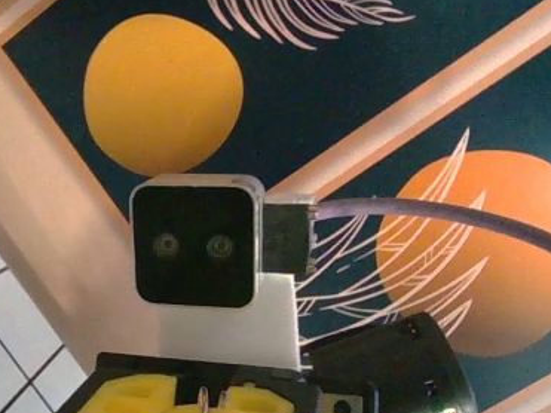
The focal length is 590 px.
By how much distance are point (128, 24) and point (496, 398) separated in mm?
594

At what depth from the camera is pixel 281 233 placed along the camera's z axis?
19.2 cm

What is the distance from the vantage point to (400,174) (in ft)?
2.182

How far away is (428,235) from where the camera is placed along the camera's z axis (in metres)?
0.676

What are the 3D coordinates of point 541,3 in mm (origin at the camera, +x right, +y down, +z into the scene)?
(267, -206, 643)

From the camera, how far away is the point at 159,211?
18.0 centimetres

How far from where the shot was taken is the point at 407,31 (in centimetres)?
64.4

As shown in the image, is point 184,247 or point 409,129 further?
point 409,129

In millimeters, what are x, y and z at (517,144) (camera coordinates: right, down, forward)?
(253, -65, 663)

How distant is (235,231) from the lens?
18.2 centimetres

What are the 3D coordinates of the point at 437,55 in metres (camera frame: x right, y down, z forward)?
(0.167, -0.157, 0.648)

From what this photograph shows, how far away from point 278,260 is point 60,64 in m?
0.538

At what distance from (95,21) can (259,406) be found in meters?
0.575

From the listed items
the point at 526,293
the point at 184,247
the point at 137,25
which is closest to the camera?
the point at 184,247

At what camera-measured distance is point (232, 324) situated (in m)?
0.197

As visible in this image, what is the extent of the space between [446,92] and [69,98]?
41.2cm

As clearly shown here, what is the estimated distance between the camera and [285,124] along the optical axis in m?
0.655

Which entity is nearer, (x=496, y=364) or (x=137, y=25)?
(x=137, y=25)

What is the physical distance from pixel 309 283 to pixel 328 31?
276 mm

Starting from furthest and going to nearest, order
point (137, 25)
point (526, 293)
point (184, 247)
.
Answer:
point (526, 293) > point (137, 25) > point (184, 247)

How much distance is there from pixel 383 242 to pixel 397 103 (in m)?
0.153

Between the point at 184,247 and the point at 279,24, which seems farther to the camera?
the point at 279,24

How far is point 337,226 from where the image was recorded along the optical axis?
0.673m
